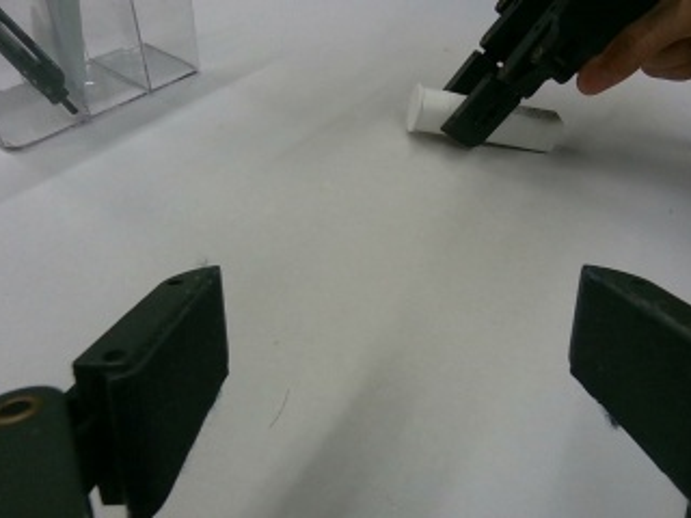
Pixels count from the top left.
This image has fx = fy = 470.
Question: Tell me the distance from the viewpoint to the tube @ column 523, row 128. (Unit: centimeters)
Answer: 26.4

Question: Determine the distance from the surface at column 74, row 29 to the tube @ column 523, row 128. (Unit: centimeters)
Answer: 23.9

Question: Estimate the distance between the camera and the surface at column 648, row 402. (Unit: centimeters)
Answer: 7.7

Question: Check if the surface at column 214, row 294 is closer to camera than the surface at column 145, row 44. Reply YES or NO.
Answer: YES

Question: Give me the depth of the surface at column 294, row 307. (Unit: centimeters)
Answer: 18.7

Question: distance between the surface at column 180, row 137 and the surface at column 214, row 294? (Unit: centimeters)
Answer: 19.3

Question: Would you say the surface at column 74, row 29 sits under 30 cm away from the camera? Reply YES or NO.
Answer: YES

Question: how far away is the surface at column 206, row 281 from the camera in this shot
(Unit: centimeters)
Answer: 9.0

